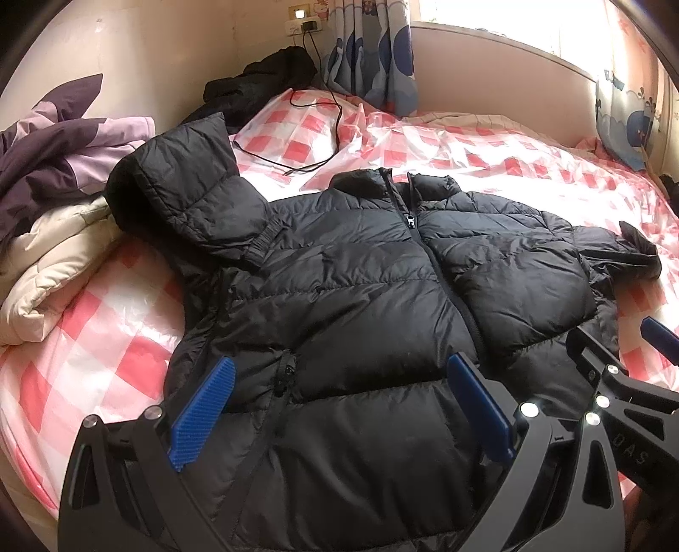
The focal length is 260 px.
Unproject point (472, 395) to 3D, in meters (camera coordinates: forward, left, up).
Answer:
(0.085, -0.051, -0.043)

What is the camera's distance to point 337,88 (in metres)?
0.739

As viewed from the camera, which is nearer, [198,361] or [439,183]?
[198,361]

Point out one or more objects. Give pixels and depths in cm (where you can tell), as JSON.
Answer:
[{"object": "black garment", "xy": [259, 80], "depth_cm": 57.9}, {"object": "black puffer jacket", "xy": [365, 305], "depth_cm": 22.8}, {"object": "charger cable", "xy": [339, 131]}]

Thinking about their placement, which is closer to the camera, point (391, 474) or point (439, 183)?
point (391, 474)

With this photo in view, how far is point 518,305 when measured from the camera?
17.7 cm

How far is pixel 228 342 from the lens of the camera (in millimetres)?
224

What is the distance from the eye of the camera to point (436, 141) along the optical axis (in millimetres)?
621

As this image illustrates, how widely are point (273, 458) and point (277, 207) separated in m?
0.374

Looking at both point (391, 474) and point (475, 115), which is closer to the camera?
point (391, 474)

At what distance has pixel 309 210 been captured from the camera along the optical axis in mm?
421

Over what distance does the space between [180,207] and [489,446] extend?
1.030ft

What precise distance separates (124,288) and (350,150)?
1.754 ft

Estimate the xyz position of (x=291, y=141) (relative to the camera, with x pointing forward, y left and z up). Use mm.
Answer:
(589, 125, 366)

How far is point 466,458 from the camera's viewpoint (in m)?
0.115

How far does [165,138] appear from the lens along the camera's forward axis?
0.678 ft

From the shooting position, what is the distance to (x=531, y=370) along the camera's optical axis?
0.455 ft

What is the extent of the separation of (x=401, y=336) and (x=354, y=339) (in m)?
0.037
